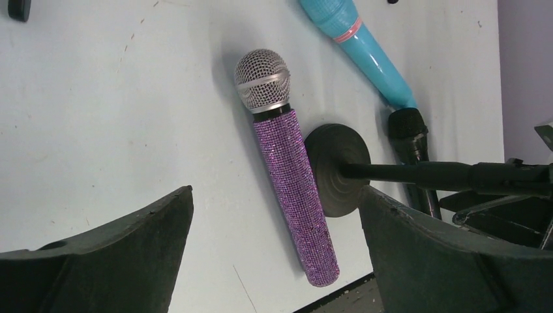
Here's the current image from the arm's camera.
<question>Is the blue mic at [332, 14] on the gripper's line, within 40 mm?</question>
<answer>nope</answer>
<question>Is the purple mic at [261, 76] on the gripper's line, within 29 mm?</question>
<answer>yep</answer>
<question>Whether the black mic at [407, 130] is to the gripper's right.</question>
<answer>yep</answer>
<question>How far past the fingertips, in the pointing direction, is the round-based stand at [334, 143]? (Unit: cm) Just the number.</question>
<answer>13.3</answer>
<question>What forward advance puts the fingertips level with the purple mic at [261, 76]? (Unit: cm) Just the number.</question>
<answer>11.8</answer>
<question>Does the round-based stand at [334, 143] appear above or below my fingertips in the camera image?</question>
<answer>above</answer>
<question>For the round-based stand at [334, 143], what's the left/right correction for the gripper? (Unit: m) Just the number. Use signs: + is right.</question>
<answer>0.065</answer>
